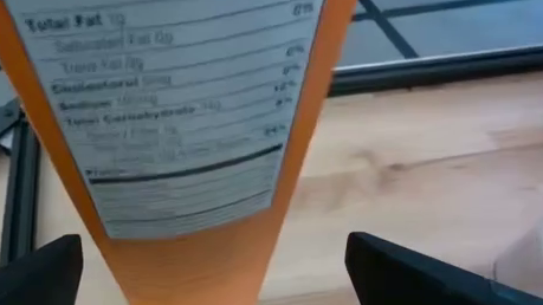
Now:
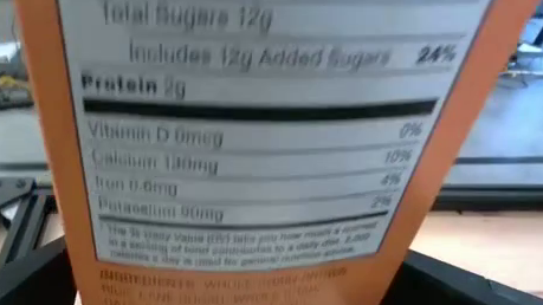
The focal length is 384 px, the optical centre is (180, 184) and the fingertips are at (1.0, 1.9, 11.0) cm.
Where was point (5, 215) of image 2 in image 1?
[3, 145]
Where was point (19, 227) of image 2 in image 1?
[18, 156]
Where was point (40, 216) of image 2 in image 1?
[34, 147]
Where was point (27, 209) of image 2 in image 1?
[21, 139]
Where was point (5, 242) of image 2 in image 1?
[10, 173]
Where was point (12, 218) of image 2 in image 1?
[10, 146]
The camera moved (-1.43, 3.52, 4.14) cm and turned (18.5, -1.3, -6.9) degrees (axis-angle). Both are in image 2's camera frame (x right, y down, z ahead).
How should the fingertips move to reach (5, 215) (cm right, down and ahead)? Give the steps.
Match in image 1: (3, 145)
Lens distortion: small
Corrected for the turn = (3, 145) rotated by (-18.5, 1.3, 6.9) degrees = (10, 249)
Parallax in y = 249 - 215 = 34 px
Pixels from centre = 249 - 184 = 65 px
Depth = (focal length · move down - pixels from centre · move ahead) / parallax = (384 · 3.52 - 65 · 4.14) / 34 = (1351.68 - 269.1) / 34 = 1082.58 / 34 = 31.8 cm
Right of the camera = (x - centre x) · depth / focal length = (5 - 180) · 31.8 / 384 = -14.5 cm
Down from the camera = (y - centre y) · depth / focal length = (215 - 184) · 31.8 / 384 = 2.6 cm
Offset = (right, down, depth) - fingertips = (-14.5, 2.6, 31.8) - (1.0, 1.9, 11.0) = (-15.5, 0.7, 20.8) cm
Would closing now pinch that exact spot? no
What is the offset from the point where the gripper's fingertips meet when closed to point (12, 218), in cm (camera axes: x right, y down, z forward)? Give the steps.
Match in image 1: (10, 146)
Lens distortion: small
Corrected for the turn = (10, 146) rotated by (-18.5, 1.3, 6.9) degrees = (17, 251)
Parallax in y = 251 - 218 = 33 px
Pixels from centre = 251 - 184 = 67 px
Depth = (focal length · move down - pixels from centre · move ahead) / parallax = (384 · 3.52 - 67 · 4.14) / 33 = (1351.68 - 277.38) / 33 = 1074.3 / 33 = 32.6 cm
Right of the camera = (x - centre x) · depth / focal length = (12 - 180) · 32.6 / 384 = -14.3 cm
Down from the camera = (y - centre y) · depth / focal length = (218 - 184) · 32.6 / 384 = 2.9 cm
Offset = (right, down, depth) - fingertips = (-14.3, 2.9, 32.6) - (1.0, 1.9, 11.0) = (-15.3, 1.0, 21.6) cm
Would closing now pinch that exact spot? no
